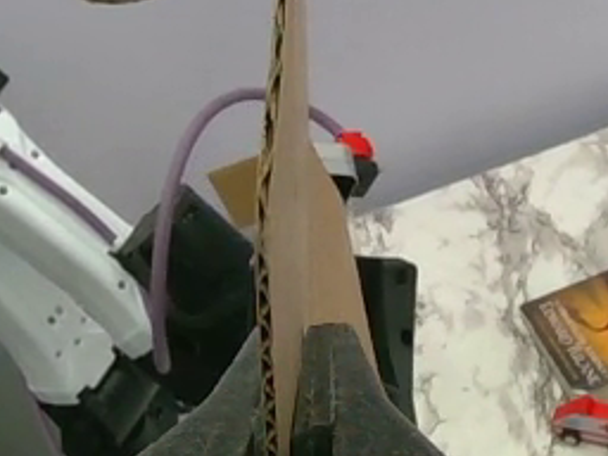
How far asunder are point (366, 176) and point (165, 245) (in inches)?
4.75

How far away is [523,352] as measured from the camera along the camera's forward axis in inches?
31.97

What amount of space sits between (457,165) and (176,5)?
0.360 metres

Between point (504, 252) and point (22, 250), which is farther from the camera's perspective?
point (504, 252)

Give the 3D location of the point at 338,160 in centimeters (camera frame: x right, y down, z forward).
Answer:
(1.8, -3.5, 47.9)

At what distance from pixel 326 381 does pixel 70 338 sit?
633 mm

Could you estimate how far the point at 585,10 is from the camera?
958mm

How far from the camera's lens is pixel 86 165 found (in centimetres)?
97.2

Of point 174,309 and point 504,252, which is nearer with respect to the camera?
point 174,309

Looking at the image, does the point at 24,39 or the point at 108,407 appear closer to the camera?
the point at 108,407

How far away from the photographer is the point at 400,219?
99.7 centimetres

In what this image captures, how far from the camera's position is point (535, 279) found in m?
0.873

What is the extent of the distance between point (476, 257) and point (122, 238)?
0.430 metres

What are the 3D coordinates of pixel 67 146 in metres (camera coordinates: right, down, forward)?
(-0.238, -0.083, 0.956)

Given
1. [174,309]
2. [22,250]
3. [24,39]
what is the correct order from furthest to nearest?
[24,39] → [22,250] → [174,309]

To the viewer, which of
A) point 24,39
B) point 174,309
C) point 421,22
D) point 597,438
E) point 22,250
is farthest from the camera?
point 421,22

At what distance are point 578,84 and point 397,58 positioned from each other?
0.210 metres

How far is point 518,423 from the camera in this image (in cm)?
76.0

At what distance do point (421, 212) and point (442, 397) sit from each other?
0.819 feet

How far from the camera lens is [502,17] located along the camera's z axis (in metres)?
0.949

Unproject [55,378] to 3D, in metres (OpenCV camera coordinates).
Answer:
(-0.188, 0.114, 0.719)

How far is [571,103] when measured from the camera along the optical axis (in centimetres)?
102.2

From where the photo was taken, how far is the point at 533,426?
29.67 inches
